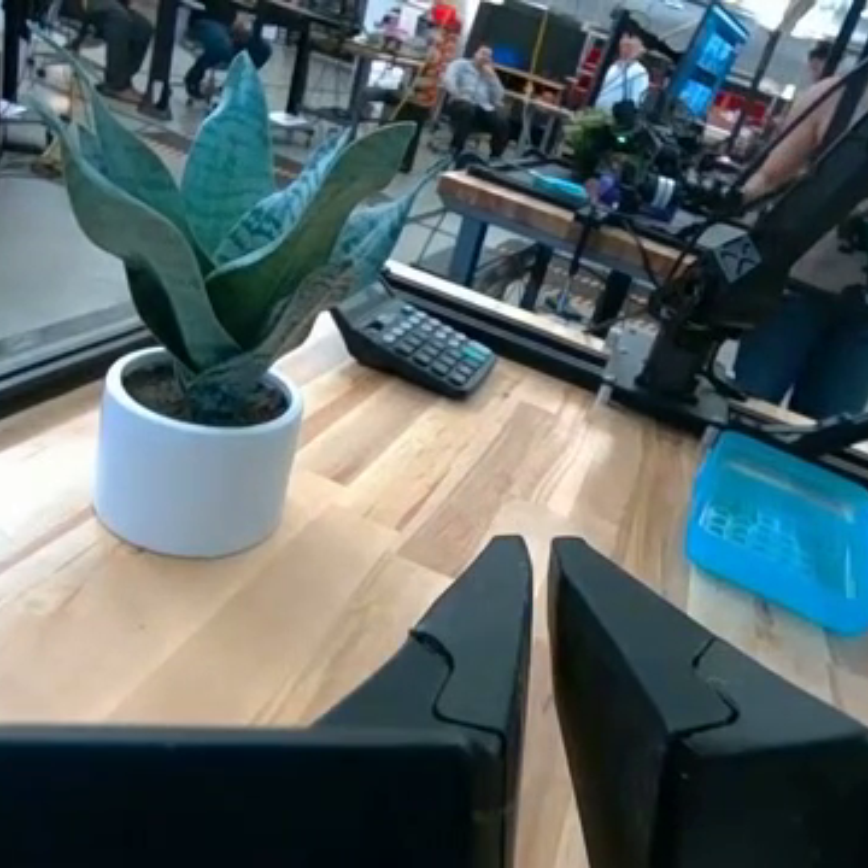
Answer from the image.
How far must I push the gripper forward so the fingertips line up with the plant pot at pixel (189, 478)? I need it in mm. No need to be exact. Use a full sentence.
For the fingertips to be even with the plant pot, the arm must advance 248 mm.

Figure out whether the plant pot lies left or right of the hand. Use a full sentence.
To line up with the plant pot, the gripper must shift left.

